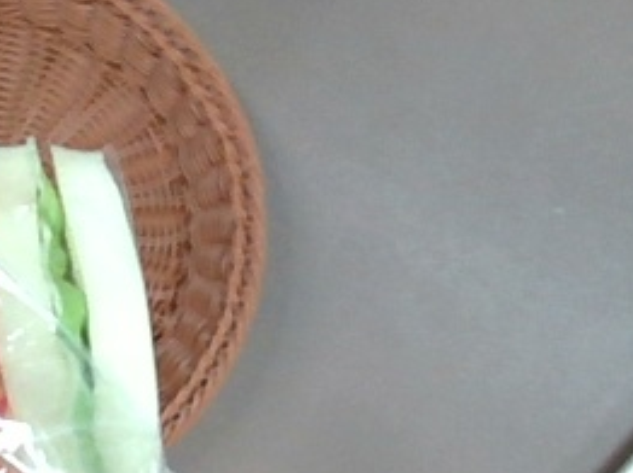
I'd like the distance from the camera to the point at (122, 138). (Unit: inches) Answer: 19.2
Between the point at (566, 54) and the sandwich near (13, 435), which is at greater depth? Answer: point at (566, 54)
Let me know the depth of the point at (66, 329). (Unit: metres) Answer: 0.157
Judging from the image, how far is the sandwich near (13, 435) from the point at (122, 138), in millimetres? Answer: 359
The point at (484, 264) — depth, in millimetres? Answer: 543
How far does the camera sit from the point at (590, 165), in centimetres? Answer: 54.6
